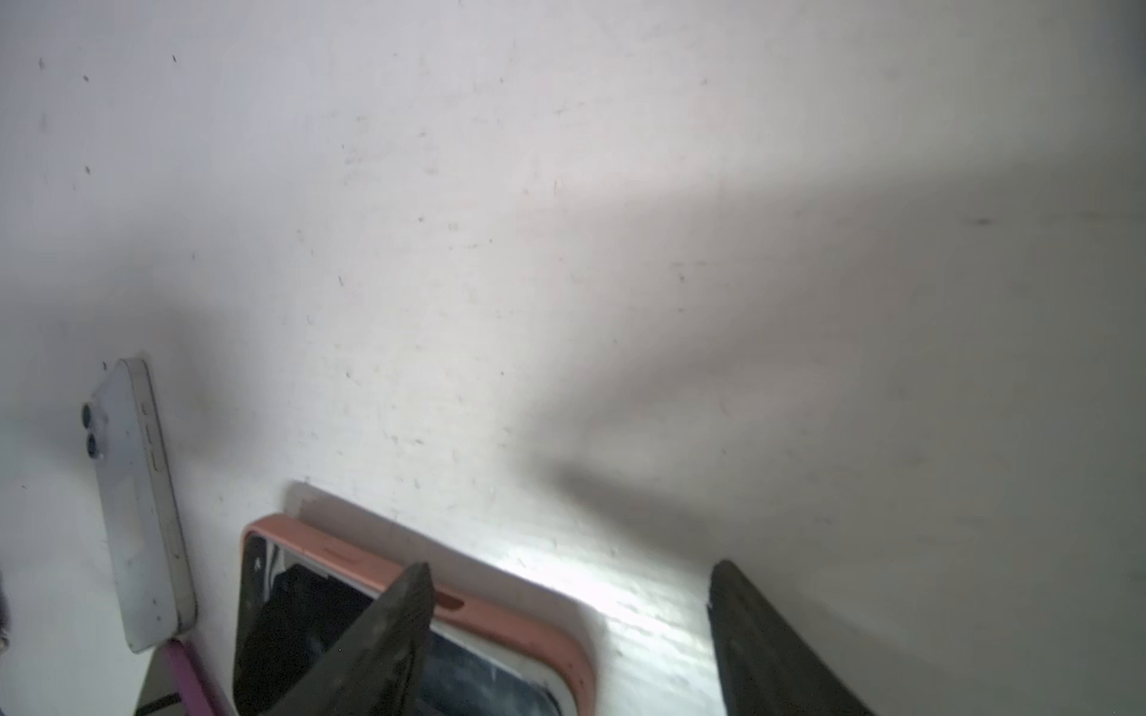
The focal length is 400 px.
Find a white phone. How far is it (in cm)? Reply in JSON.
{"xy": [139, 502], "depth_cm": 21.8}
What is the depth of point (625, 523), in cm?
10.8
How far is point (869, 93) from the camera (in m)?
0.08
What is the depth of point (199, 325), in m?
0.20
